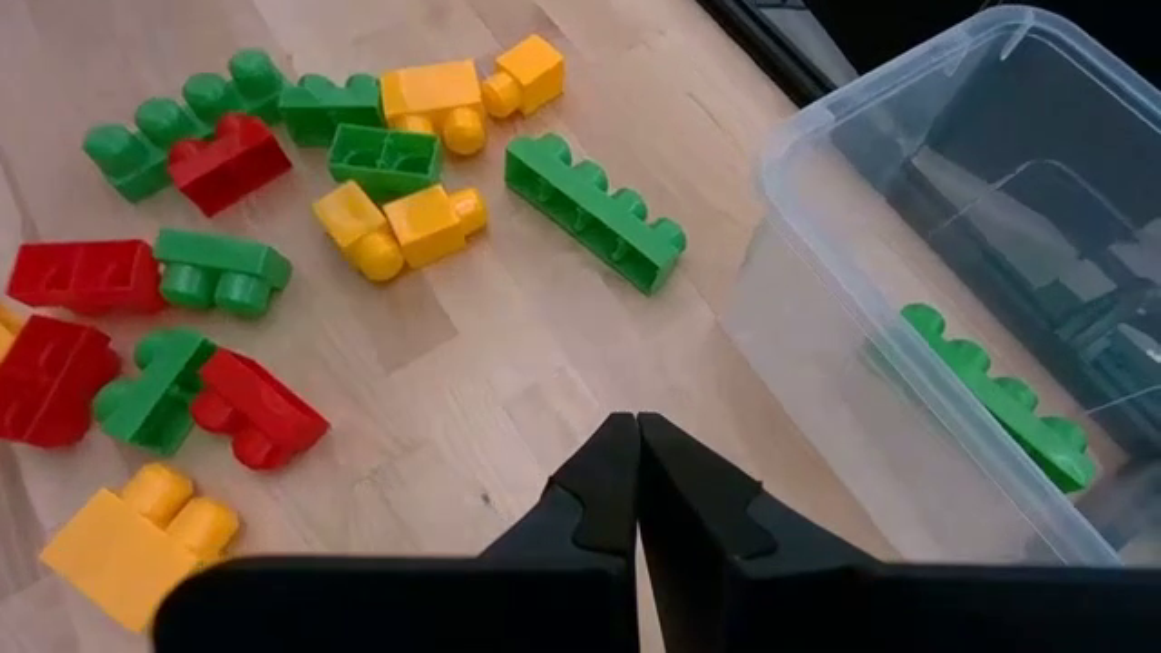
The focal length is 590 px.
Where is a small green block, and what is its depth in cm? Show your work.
Pixel: (138, 405)
Opposite edges: (130, 444), (175, 329)
Size in pixels = sqrt((175 - 130)**2 + (444 - 329)**2) = 123 px
Physical size ~ 6.2 cm
Depth = focal length * physical size / size in pixels = 590 * 6.2 / 123 = 29.7 cm
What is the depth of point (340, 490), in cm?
31.6
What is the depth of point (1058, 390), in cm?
35.5
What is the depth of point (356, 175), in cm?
35.5
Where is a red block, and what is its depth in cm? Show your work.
Pixel: (224, 165)
Opposite edges: (178, 189), (271, 133)
Size in pixels = sqrt((271 - 178)**2 + (189 - 133)**2) = 109 px
Physical size ~ 6.4 cm
Depth = focal length * physical size / size in pixels = 590 * 6.4 / 109 = 34.6 cm
